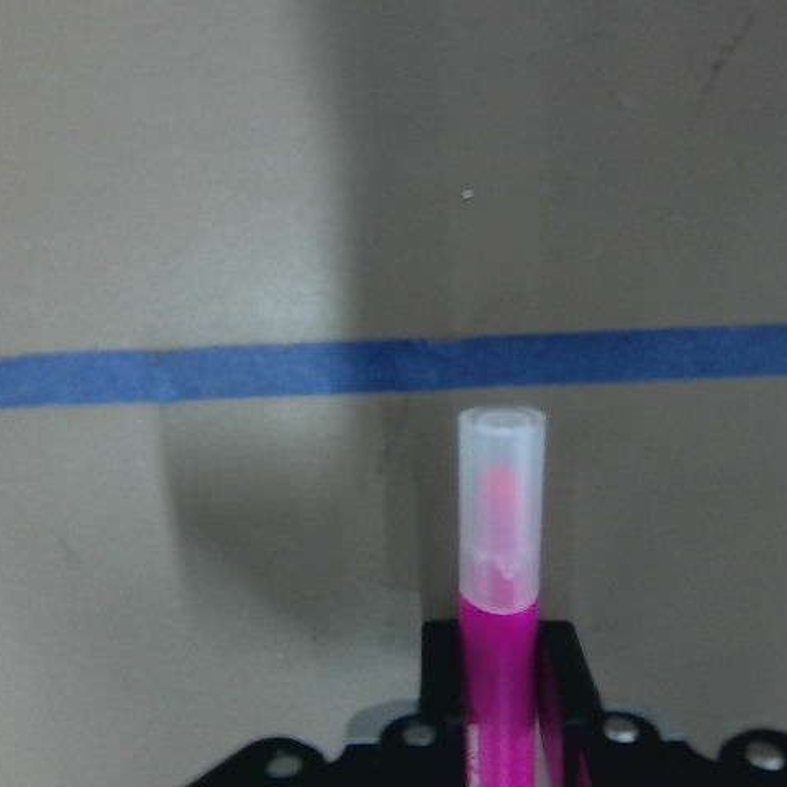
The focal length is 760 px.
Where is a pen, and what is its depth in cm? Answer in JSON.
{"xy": [499, 566], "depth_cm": 14.0}
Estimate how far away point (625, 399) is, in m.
0.144
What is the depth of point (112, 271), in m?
0.133
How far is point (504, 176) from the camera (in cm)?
13.2
